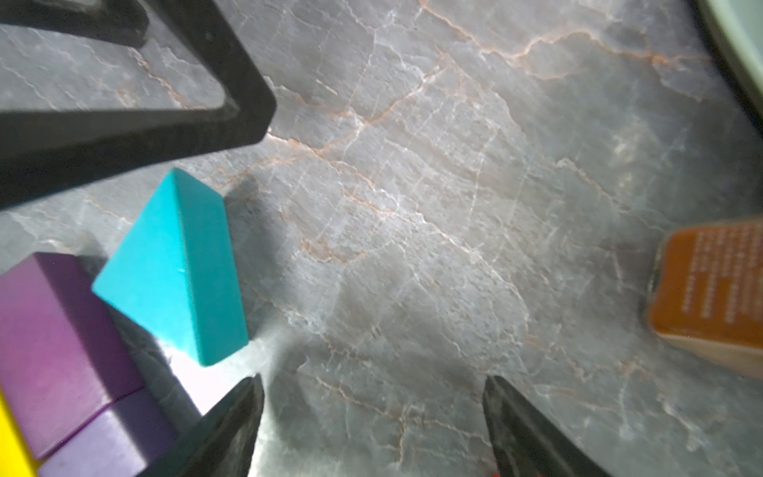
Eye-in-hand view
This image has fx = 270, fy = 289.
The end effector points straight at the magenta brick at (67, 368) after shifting 10.5 cm left and 1.0 cm up.
